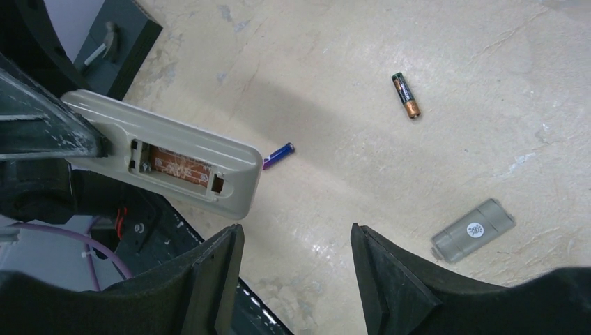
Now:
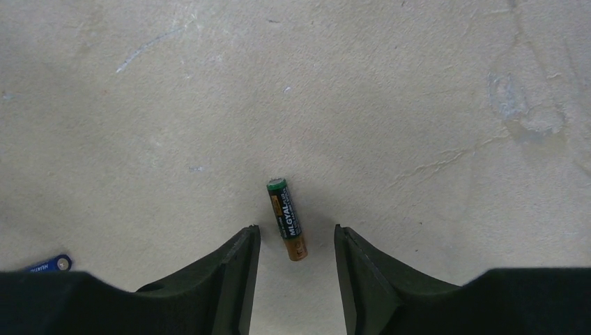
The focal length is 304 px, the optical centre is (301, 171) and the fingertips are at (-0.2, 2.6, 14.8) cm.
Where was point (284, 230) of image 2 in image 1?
[402, 96]
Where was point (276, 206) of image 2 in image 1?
[397, 85]
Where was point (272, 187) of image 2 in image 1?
[394, 75]
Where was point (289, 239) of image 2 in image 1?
[406, 102]
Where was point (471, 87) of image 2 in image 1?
out of view
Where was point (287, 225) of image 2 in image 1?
[404, 94]
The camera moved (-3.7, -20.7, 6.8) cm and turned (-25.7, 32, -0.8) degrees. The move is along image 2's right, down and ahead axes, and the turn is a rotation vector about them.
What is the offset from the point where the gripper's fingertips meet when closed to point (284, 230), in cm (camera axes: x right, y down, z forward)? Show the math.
Same point in image 1: (402, 96)
Lens distortion: small
Corrected for the turn = (402, 96) rotated by (25.7, -32, 0.8) degrees = (230, -77)
Shift in y = -77 - 230 = -307 px
Pixels from centre = -77 - 171 = -248 px
Depth = (focal length * move down - pixels from centre * move ahead) / shift = (304 * (-20.7) - (-248) * 6.8) / (-307) = (-6292.8 - (-1686.4)) / (-307) = -4606.4 / (-307) = 15.0 cm
Right of the camera = (x - centre x) * depth / focal length = (284 - 301) * 15.0 / 304 = -0.8 cm
Down from the camera = (y - centre y) * depth / focal length = (230 - 171) * 15.0 / 304 = 2.9 cm
From the fingertips = (right, down, depth) - fingertips = (-0.8, 2.9, 15.0) - (-0.2, 2.6, 14.8) = (-0.6, 0.3, 0.2) cm
If I closed now, would that point be between the fingertips? yes
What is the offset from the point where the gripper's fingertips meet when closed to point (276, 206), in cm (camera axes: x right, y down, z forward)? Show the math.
Same point in image 1: (397, 85)
Lens distortion: small
Corrected for the turn = (397, 85) rotated by (25.7, -32, 0.8) degrees = (224, -96)
Shift in y = -96 - 206 = -302 px
Pixels from centre = -96 - 171 = -267 px
Depth = (focal length * move down - pixels from centre * move ahead) / shift = (304 * (-20.7) - (-267) * 6.8) / (-302) = (-6292.8 - (-1815.6)) / (-302) = -4477.2 / (-302) = 14.8 cm
Right of the camera = (x - centre x) * depth / focal length = (276 - 301) * 14.8 / 304 = -1.2 cm
Down from the camera = (y - centre y) * depth / focal length = (206 - 171) * 14.8 / 304 = 1.7 cm
From the fingertips = (right, down, depth) - fingertips = (-1.2, 1.7, 14.8) - (-0.2, 2.6, 14.8) = (-1.0, -0.9, 0.0) cm
If I closed now, would that point be between the fingertips? maybe
